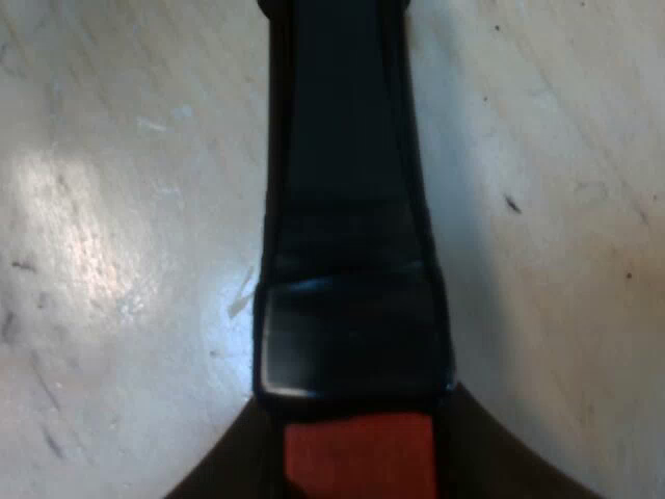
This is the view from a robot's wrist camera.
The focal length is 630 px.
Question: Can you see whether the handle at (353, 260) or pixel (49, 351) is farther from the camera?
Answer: pixel (49, 351)

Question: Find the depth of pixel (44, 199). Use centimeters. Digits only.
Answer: 12.2

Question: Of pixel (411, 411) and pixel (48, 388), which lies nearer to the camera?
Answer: pixel (411, 411)

